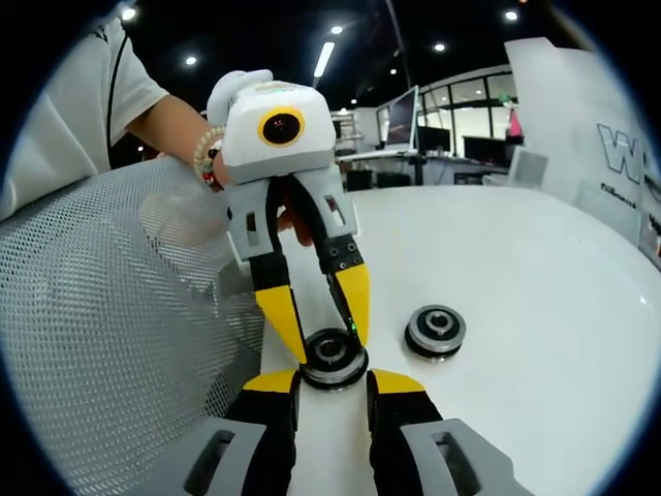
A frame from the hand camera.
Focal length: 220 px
The range from the camera to the spot at (479, 131) is 92.1 inches.
Of the spot at (356, 327) and the spot at (376, 114), the shallower in depth is the spot at (356, 327).
The estimated depth of the spot at (341, 420) from the camera is 4.0 inches.
Measured in 3D, the distance from the spot at (280, 102) to the spot at (341, 420) is 7.2 inches.
The depth of the spot at (308, 358) is 4.8 inches.
From where the picture was taken, the spot at (496, 289) is about 7.0 inches away.
From where the picture was taken, the spot at (280, 102) is about 3.7 inches away.
